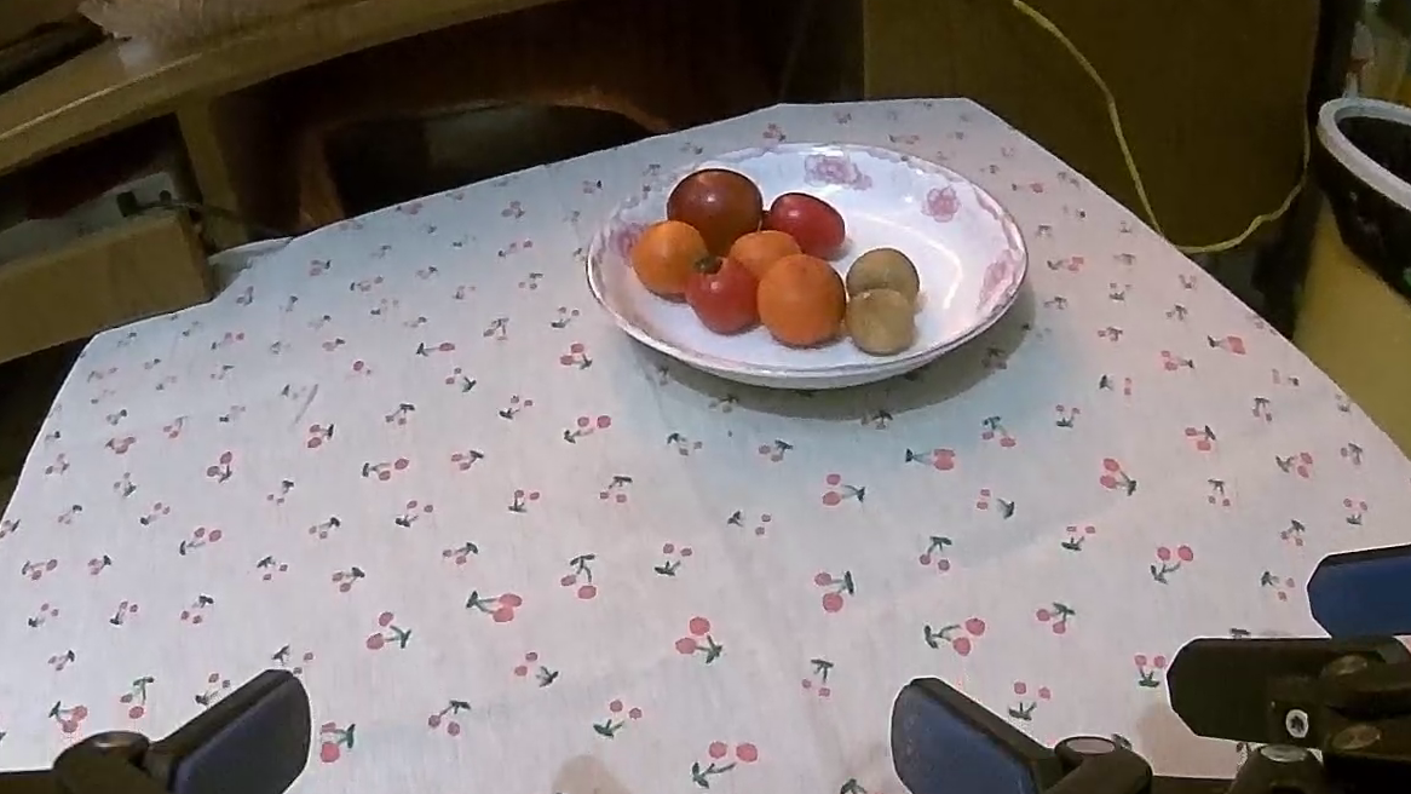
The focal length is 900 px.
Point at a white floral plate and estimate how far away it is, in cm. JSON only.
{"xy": [892, 199], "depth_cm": 39.4}
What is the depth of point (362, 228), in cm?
49.5
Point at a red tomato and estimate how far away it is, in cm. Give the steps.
Pixel: (798, 214)
Edge pixels: (774, 200), (841, 244)
Span in pixels = √((841 - 774)² + (244 - 200)²) = 80 px
True span ≈ 3.5 cm
Depth = focal length · true span / span in pixels = 900 · 3.5 / 80 = 39.4 cm
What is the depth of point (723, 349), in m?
0.35
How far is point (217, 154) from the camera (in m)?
0.47
